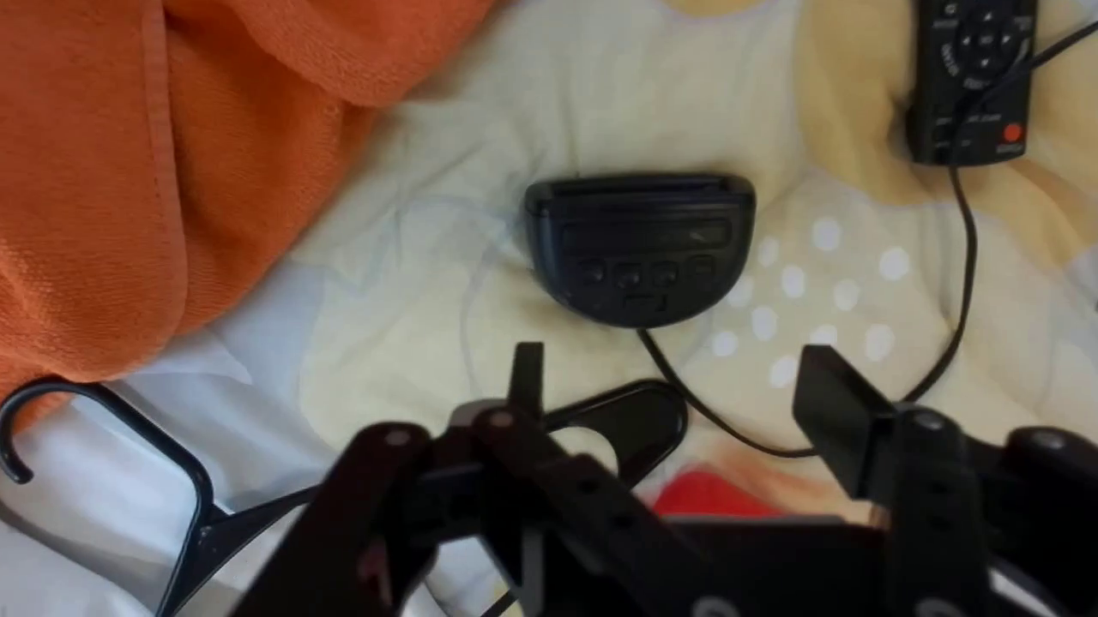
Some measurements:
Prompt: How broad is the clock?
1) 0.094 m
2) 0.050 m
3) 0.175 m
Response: 1

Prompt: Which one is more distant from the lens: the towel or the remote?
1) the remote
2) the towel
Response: 1

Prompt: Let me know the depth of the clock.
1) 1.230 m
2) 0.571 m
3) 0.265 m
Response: 3

